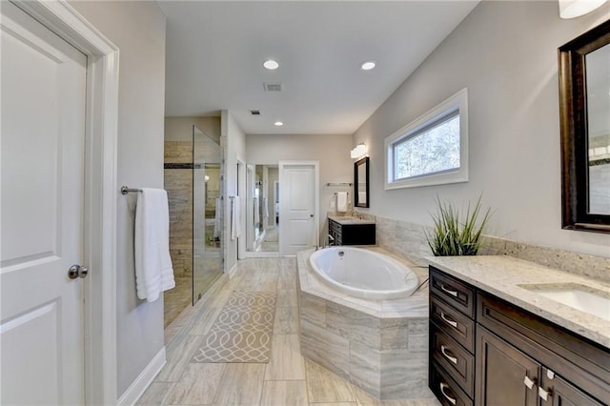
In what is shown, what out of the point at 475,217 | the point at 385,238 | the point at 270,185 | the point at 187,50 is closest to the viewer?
the point at 475,217

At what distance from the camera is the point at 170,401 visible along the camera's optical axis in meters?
1.45

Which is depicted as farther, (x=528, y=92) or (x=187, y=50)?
(x=187, y=50)

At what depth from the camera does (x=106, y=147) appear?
1196 millimetres

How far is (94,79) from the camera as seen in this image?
119 centimetres

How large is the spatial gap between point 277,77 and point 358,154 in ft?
6.92

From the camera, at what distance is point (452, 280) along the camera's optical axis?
125 cm

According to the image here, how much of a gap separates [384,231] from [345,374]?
2.06 meters

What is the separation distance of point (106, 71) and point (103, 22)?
0.23m

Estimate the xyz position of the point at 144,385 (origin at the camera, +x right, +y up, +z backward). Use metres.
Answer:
(-1.02, -1.16, -1.52)

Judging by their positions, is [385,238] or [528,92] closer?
[528,92]

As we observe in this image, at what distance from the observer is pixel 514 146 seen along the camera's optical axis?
1.45m

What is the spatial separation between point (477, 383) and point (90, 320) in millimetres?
1865

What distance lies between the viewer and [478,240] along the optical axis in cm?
162

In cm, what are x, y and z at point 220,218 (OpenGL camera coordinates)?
(-126, -23, -357)

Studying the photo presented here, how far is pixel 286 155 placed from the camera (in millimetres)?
5066

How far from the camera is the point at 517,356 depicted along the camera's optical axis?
0.90 m

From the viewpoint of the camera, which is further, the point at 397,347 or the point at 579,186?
the point at 397,347

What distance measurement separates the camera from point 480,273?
114 centimetres

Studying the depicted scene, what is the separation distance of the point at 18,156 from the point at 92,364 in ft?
3.35

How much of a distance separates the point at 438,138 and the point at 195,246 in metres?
2.93

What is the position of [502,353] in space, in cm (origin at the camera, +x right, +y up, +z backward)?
(80, -61, -97)

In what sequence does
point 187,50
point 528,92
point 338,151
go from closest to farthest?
point 528,92
point 187,50
point 338,151
